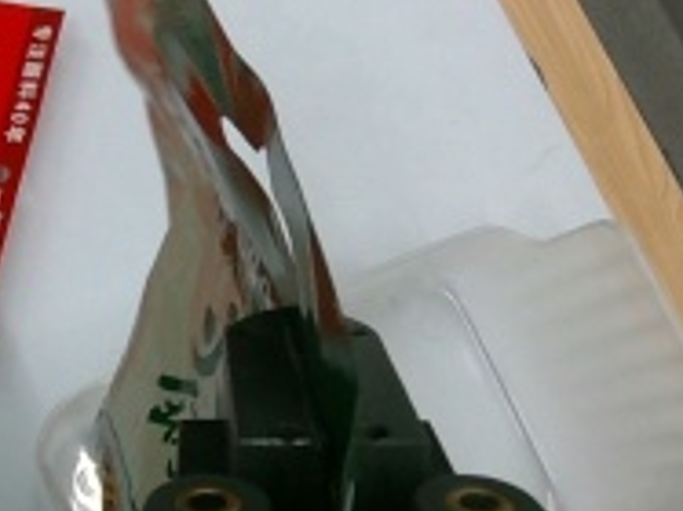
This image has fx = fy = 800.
Operator: Is point (308,447) further away from the camera than point (370,293)?
Robot: No
Operator: What is the depth value of the container seen at (582,417)?
Robot: About 35.9 cm
Operator: What is the depth value of point (323,231)?
Robot: About 36.5 cm
Operator: What distance separates point (454,436) from the camera?
Robot: About 35.9 cm
